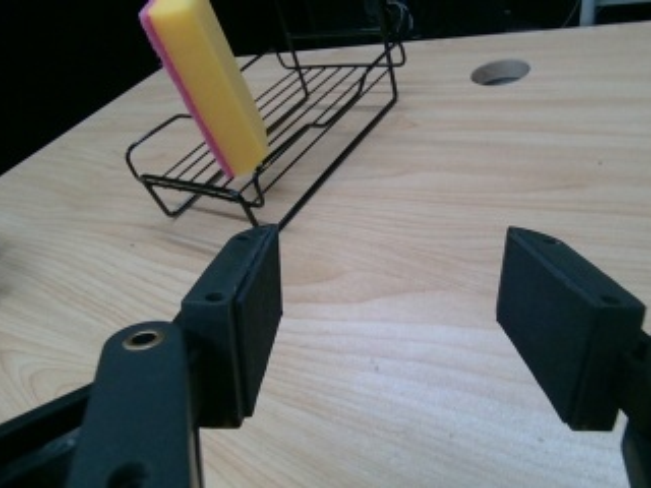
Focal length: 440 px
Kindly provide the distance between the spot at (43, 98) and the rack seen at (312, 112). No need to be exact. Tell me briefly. Roughly 0.71 m in a straight line.
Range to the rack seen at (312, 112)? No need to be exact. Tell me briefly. That's 0.43 m.
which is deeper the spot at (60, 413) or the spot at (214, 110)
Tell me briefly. The farther one is the spot at (214, 110).
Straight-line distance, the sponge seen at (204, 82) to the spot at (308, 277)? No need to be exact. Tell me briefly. It's about 0.13 m.
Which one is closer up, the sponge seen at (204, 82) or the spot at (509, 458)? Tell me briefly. The spot at (509, 458) is nearer.
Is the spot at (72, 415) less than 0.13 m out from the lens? yes
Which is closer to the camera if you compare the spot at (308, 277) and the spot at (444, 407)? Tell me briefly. The nearer one is the spot at (444, 407).
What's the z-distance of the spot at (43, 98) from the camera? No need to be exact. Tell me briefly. Roughly 0.88 m.
